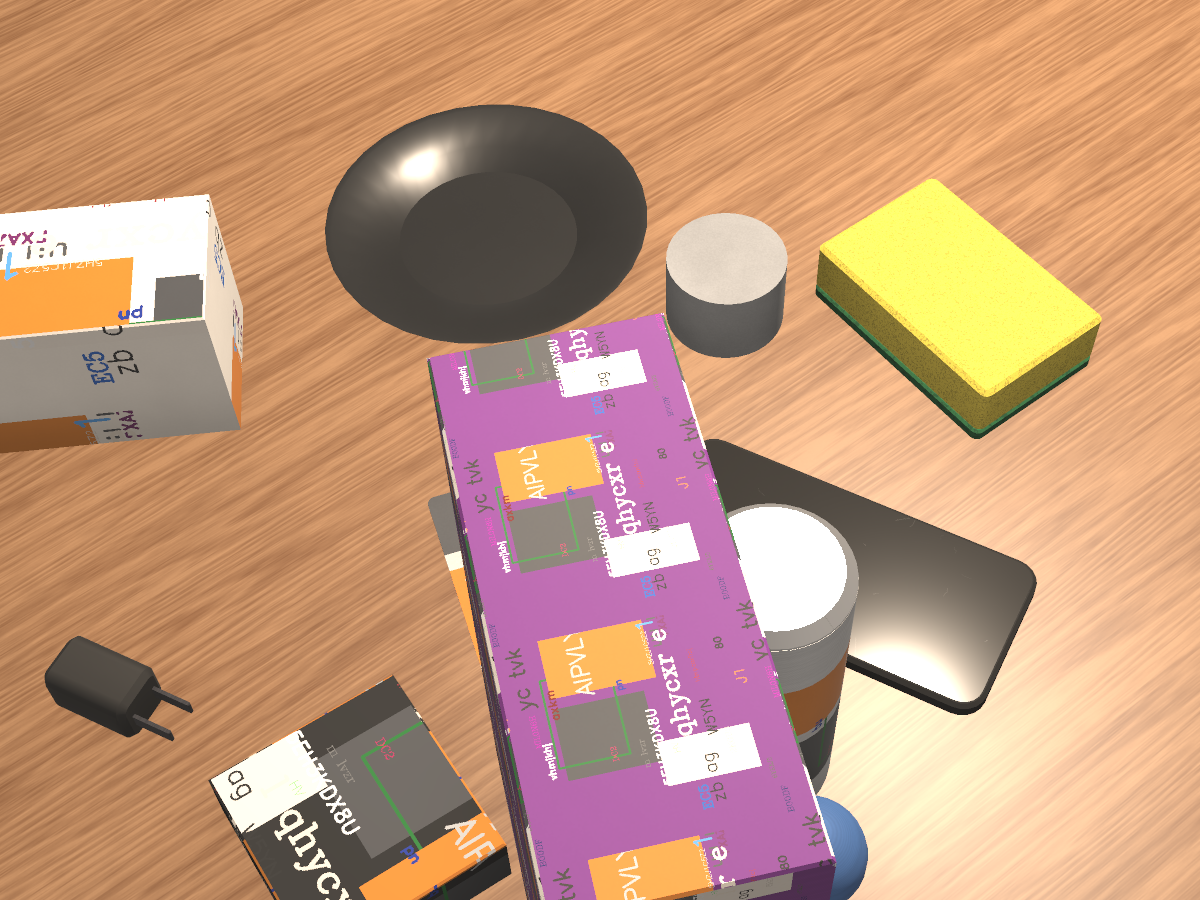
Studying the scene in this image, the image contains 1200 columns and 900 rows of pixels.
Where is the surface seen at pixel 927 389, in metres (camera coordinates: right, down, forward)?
(0.137, -0.025, 0.756)

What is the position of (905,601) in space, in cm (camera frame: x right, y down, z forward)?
(11.7, 5.8, 69.4)

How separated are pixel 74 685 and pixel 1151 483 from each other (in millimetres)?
428

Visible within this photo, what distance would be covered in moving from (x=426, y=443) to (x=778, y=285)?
161 mm

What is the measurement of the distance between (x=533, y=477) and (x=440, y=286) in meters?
0.357

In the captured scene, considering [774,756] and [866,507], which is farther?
[866,507]

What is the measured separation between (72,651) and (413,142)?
29.3cm

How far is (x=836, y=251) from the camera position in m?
0.766

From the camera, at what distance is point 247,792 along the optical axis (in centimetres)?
63.5

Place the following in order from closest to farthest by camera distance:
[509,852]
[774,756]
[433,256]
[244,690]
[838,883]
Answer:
[774,756]
[838,883]
[509,852]
[244,690]
[433,256]

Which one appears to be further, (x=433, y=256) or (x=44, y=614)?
(x=433, y=256)

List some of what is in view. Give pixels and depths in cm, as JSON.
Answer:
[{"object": "box", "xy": [362, 809], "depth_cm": 63.0}, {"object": "sponge", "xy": [956, 307], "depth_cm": 74.6}]

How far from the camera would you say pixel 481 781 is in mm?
665

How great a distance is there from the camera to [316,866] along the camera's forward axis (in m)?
0.619

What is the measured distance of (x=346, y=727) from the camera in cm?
64.9

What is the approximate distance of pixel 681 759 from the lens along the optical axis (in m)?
0.408

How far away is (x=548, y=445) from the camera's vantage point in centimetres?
46.0

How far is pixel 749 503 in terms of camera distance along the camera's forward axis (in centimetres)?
72.2
